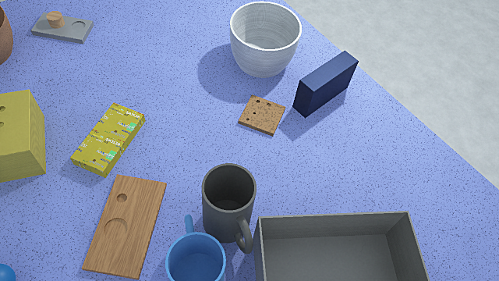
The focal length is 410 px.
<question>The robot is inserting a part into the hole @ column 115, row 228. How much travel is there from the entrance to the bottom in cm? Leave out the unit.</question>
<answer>0.4</answer>
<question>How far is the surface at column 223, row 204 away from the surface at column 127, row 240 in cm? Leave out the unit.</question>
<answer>14.2</answer>
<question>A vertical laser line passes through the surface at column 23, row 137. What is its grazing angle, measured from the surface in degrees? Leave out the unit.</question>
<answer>90</answer>
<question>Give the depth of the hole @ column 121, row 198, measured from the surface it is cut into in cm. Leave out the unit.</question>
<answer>0.5</answer>
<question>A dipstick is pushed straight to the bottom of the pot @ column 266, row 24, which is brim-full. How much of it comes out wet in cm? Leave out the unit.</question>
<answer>7.8</answer>
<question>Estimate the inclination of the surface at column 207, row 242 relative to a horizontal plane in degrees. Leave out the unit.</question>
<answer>90</answer>
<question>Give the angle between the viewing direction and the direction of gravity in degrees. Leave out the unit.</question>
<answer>34</answer>
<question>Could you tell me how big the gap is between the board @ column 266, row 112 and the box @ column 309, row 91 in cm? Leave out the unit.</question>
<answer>1.4</answer>
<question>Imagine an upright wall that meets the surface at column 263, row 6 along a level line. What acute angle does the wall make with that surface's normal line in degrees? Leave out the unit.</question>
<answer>87</answer>
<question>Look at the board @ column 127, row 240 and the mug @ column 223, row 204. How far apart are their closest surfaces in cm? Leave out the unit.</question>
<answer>6.4</answer>
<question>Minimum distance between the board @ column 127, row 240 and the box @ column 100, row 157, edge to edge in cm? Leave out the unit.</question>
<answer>1.5</answer>
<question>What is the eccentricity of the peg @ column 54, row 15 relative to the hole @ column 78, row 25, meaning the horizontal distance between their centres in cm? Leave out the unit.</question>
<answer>3.9</answer>
